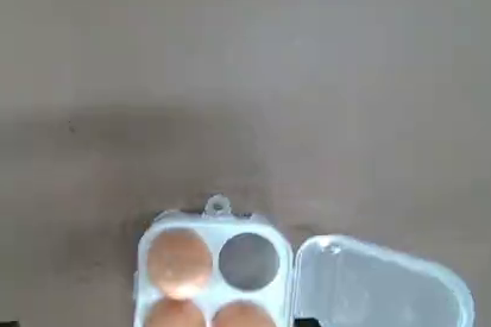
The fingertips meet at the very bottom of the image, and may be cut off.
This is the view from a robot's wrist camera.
The camera sees the carton at pixel (212, 290) at a depth of 31 centimetres.
Relative to my fingers, the carton at pixel (212, 290) is on my right.
